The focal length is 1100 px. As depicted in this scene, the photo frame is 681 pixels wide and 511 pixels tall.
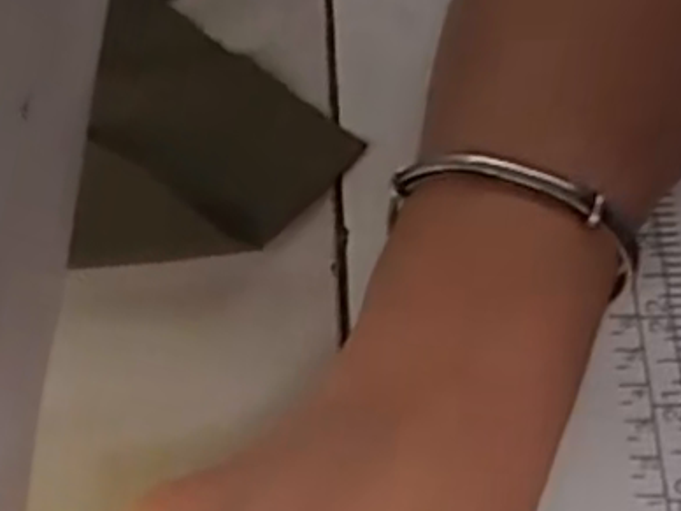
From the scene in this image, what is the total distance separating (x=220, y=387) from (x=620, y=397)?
10.9 cm

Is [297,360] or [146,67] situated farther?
[146,67]

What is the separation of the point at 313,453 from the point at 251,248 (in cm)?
9.2

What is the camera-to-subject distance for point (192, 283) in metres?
0.315

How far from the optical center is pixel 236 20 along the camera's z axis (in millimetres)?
354

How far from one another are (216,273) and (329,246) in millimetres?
34

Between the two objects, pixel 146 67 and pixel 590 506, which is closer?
pixel 590 506

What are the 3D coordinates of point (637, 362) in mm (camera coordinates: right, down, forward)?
(81, 29, 307)

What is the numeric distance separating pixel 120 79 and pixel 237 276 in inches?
3.08

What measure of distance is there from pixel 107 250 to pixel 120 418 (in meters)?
0.057

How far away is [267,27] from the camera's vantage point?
1.161 ft

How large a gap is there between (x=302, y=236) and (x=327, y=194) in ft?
0.052

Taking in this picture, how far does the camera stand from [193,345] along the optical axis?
30.8cm

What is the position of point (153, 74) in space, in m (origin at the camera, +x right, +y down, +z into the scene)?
(-0.060, -0.058, 0.347)

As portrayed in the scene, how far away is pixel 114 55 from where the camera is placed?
0.344 meters

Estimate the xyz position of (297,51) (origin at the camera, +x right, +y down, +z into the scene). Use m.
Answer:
(-0.014, -0.065, 0.350)

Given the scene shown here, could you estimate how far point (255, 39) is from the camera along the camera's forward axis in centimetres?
35.1

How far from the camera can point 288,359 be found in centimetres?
30.8

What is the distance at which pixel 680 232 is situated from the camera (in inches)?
12.39

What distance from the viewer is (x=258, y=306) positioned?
1.029 ft
